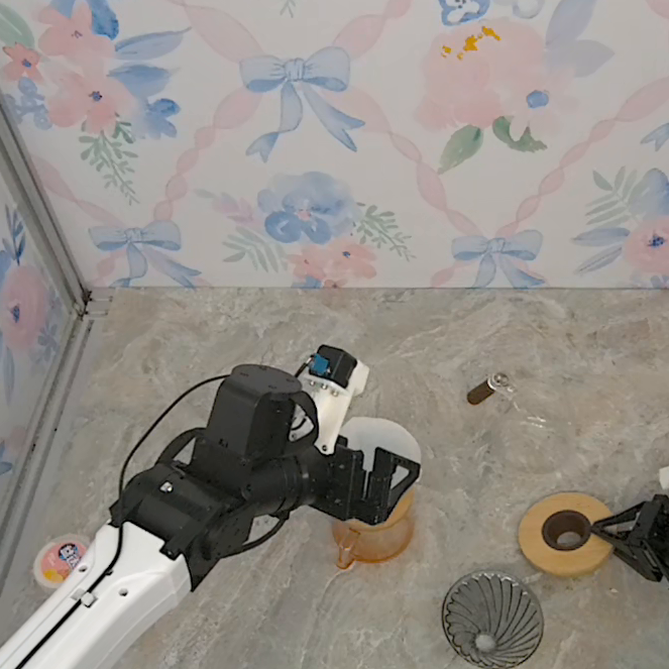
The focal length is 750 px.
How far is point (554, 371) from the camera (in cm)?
113.7
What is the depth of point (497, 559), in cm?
94.3
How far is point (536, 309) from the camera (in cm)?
121.9
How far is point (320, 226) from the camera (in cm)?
116.9
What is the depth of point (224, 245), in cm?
119.5
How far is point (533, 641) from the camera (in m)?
0.802
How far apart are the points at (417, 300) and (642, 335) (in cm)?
36.0
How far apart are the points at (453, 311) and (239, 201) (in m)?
0.374
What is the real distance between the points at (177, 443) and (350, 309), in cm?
65.5
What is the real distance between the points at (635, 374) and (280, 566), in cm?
59.4
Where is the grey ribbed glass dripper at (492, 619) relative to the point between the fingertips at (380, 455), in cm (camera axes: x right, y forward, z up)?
12.6, 9.5, -19.7
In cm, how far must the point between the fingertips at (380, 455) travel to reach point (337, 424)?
10.7
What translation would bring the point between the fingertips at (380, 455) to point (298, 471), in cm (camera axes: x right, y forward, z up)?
-6.8, -12.5, 0.0
